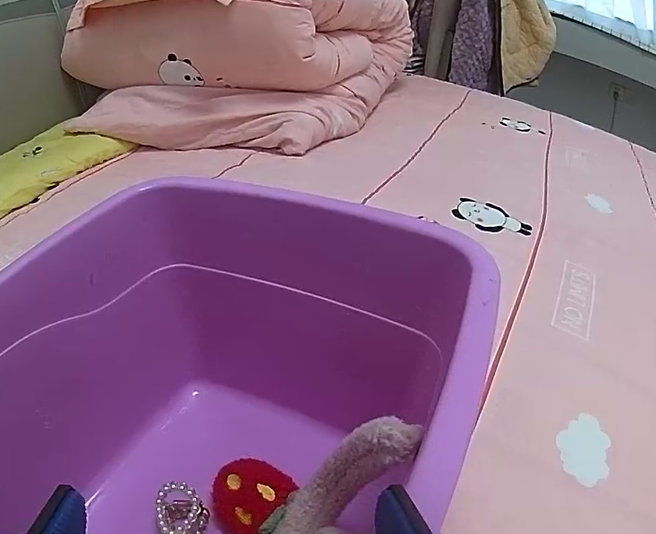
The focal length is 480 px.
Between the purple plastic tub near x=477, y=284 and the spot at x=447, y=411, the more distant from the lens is the purple plastic tub near x=477, y=284.
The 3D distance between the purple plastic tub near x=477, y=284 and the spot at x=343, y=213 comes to 9.3 cm.
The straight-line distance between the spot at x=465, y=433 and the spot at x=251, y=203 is 20.4 cm.
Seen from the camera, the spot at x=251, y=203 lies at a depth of 30.5 cm.
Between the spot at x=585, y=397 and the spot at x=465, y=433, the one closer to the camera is the spot at x=465, y=433.
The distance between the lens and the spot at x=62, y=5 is 91.4 cm.
